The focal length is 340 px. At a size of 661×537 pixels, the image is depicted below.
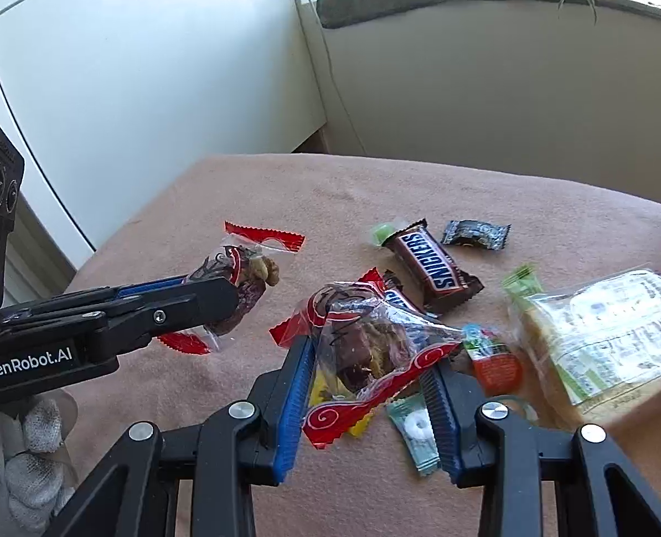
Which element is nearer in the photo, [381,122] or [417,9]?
[417,9]

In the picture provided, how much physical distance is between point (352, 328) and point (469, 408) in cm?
4.4

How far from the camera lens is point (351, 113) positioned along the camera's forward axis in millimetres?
746

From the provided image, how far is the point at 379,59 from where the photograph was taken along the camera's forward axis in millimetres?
615

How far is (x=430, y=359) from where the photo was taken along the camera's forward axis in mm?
94

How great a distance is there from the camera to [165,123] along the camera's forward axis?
0.468 meters

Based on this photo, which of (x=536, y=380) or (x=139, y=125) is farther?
(x=139, y=125)

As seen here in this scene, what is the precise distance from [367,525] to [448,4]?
720mm

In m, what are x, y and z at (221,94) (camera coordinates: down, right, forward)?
(-0.313, -0.205, 0.543)

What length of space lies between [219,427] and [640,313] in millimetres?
198

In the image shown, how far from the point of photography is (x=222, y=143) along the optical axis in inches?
22.80

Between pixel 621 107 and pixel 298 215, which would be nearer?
pixel 298 215

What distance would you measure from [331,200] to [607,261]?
0.823 feet

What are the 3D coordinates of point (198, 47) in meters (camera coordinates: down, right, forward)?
(-0.373, -0.237, 0.464)

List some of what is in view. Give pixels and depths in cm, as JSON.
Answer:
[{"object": "counter", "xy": [362, 519], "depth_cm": 13.5}]

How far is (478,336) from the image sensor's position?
17.2 centimetres

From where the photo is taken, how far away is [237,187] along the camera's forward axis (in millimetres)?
404

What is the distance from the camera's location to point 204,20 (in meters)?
0.449
